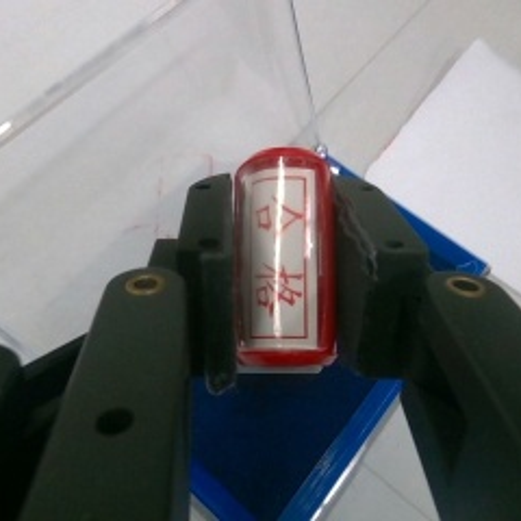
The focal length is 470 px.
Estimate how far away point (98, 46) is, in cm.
24.7
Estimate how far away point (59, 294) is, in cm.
19.0
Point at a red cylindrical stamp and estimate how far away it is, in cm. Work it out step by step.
Pixel: (283, 207)
Edge pixels: (282, 148), (286, 367)
Span in the image = √((286 − 282)² + (367 − 148)²) = 219 px
Physical span ≈ 4.8 cm
Distance from the camera = focal length × physical span ÷ span in the image = 470 × 4.8 ÷ 219 = 10.3 cm
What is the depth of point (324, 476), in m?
0.152
